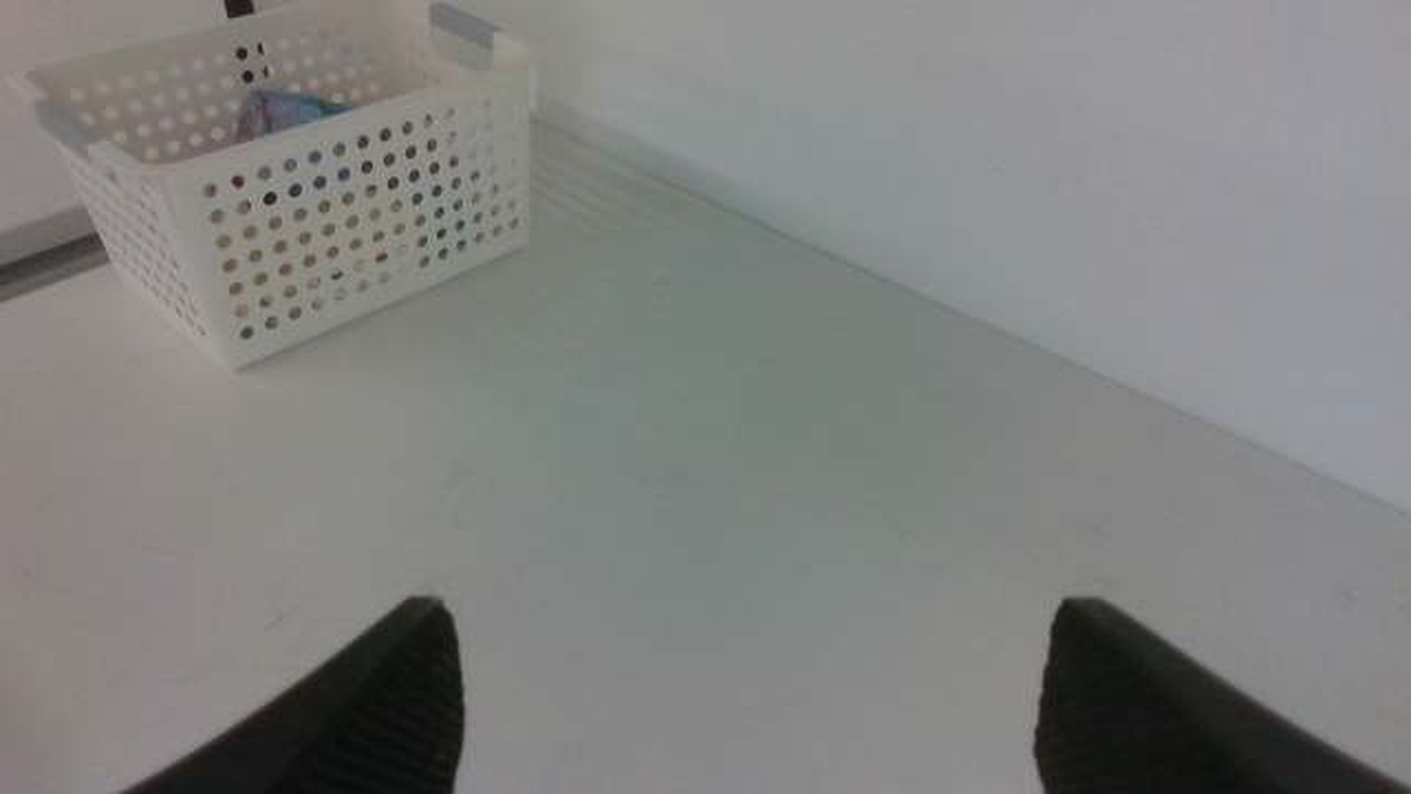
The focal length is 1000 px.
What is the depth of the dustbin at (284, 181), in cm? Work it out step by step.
Real size: about 27.0 cm
Edge pixels: (98, 227), (529, 122)
Size in pixels = sqrt((529 - 98)^2 + (227 - 122)^2) = 444 px
Distance from the camera = focal length * real size / size in pixels = 1000 * 27.0 / 444 = 60.8 cm
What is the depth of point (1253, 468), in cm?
58.7
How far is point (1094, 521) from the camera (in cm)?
55.0
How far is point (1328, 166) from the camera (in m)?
0.513
